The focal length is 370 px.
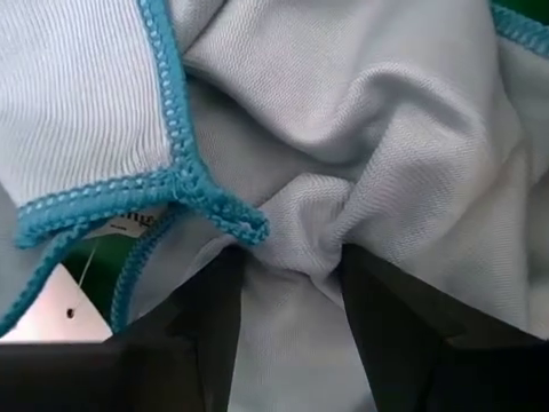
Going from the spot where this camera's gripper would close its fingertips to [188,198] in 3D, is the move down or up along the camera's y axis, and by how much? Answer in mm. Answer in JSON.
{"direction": "up", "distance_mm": 20}

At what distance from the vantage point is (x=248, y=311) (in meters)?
0.110

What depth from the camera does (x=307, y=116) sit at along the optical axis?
0.308ft

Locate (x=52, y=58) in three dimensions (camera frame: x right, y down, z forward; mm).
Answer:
(-48, -31, 76)

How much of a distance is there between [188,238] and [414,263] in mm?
63

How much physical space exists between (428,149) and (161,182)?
2.36 inches

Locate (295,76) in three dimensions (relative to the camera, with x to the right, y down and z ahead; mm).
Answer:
(5, -33, 93)

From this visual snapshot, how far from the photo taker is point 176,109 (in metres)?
0.076

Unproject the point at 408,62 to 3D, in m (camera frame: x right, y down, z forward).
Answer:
(0.031, -0.033, 0.086)

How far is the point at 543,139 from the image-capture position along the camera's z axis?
0.104m

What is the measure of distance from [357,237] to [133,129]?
62mm

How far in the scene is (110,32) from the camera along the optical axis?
0.077 metres

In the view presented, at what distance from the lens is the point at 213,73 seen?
9.0cm

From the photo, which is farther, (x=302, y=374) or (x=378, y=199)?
(x=302, y=374)

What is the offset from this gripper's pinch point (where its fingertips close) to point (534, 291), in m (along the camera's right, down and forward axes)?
(0.073, 0.007, 0.004)

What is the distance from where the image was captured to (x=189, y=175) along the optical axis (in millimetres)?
74

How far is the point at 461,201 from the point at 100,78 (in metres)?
0.086

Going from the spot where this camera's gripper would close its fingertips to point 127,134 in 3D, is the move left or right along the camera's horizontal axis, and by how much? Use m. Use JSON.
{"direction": "left", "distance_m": 0.034}

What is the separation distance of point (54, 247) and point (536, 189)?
0.430 feet

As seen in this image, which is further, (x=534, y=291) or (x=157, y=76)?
(x=534, y=291)

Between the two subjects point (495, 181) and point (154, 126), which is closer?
point (154, 126)

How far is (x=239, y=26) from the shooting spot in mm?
88

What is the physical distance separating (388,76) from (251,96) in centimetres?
3.2

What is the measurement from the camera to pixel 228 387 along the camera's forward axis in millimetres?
82

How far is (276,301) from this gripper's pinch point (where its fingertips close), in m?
0.011
